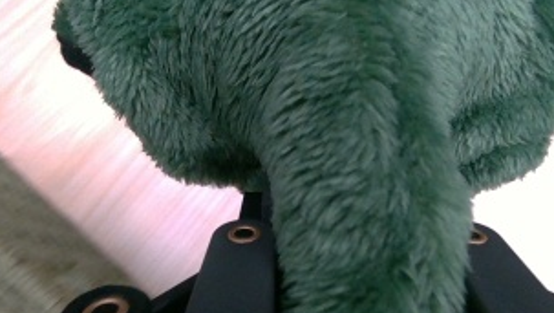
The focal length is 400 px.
Question: Point <322, 218> and point <33, 238>: which of them is farther from the lens?
Answer: Point <33, 238>

Question: Give me the range from the camera to point <527, 92>.
Answer: About 0.087 meters

Question: Is point <220, 242> in excess of 0.1 meters from the lens? True or false?
Answer: False

Question: What is the distance between the camera and point <412, 39>?
Answer: About 0.070 meters

Question: Please compare point <532, 19> and point <92, 279> and say which is nearer to the camera.
Answer: Point <532, 19>

